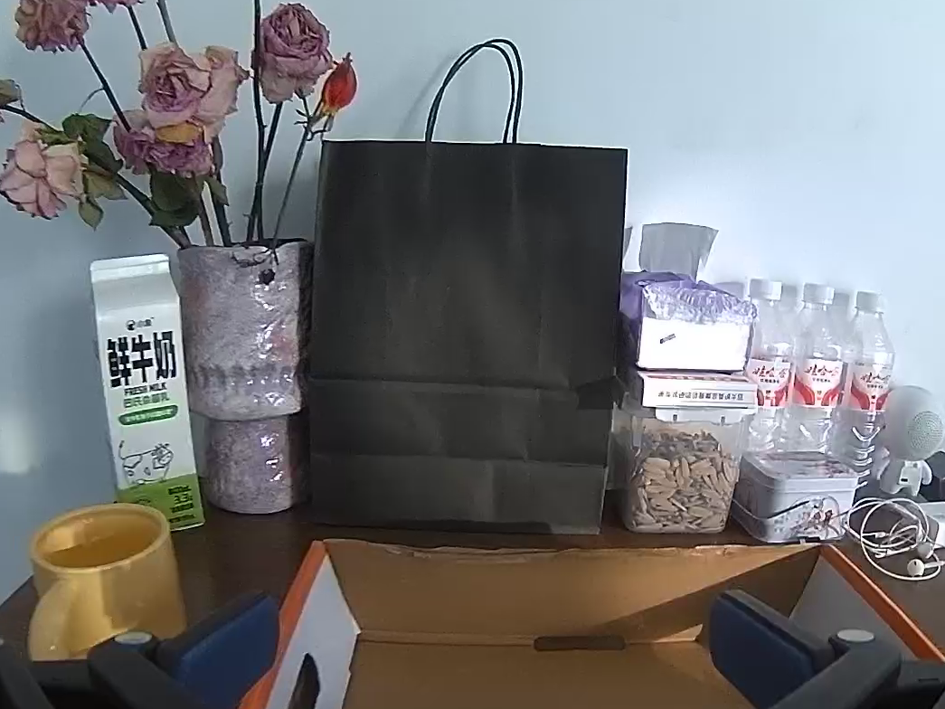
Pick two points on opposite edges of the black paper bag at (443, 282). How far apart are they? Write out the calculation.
Real size: about 24.8 cm
Edges: (313, 276), (617, 292)
Apparent size = sqrt((617 - 313)^2 + (292 - 276)^2) = 304 px
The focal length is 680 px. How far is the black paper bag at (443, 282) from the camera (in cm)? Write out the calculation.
Distance from the camera = focal length * real size / apparent size = 680 * 24.8 / 304 = 55.5 cm
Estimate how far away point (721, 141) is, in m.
0.60
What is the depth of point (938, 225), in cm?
61.8
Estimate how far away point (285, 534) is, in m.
0.55
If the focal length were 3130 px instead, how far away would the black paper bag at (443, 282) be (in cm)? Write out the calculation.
Distance from the camera = focal length * real size / apparent size = 3130 * 24.8 / 304 = 255.3 cm
